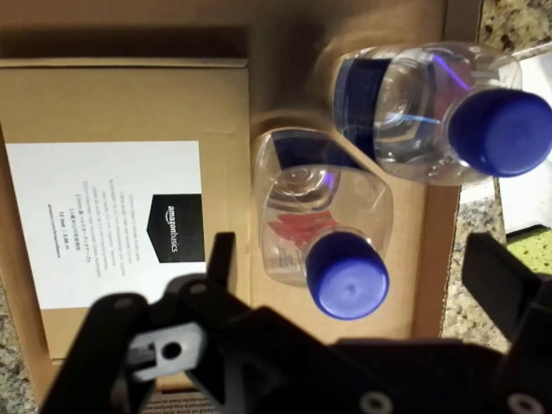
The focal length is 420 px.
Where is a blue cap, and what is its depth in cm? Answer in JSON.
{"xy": [502, 128], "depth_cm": 13.9}
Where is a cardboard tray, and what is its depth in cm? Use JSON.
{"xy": [287, 33], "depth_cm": 29.4}
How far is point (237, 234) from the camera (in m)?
0.314
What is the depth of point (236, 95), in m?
0.280
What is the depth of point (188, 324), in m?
0.108
